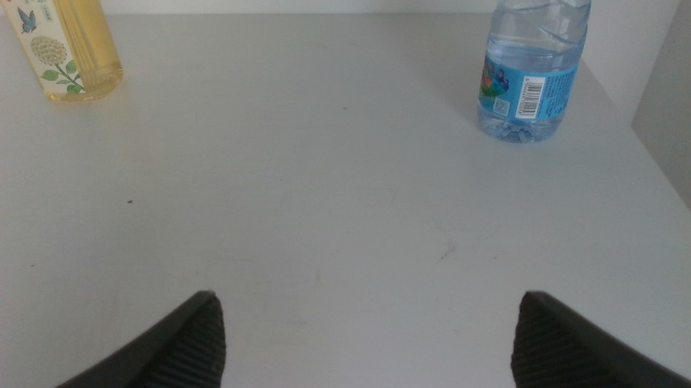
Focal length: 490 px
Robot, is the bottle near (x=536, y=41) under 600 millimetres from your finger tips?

yes

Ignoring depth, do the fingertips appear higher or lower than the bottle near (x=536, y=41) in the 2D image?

lower

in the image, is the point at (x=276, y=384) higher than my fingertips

no

